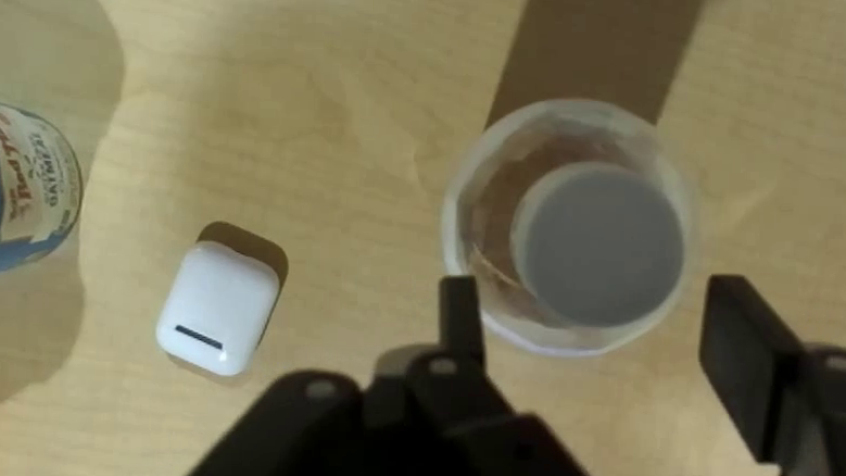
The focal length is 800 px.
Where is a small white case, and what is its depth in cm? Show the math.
Pixel: (221, 299)
Opposite edges: (195, 364), (240, 253)
Size in pixels = √((240 - 195)² + (364 - 253)²) = 120 px
Physical size ≈ 5.2 cm
Distance = focal length × physical size / size in pixels = 800 × 5.2 / 120 = 34.7 cm
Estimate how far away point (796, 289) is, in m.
0.349
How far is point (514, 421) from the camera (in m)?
0.104
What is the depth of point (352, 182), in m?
0.356
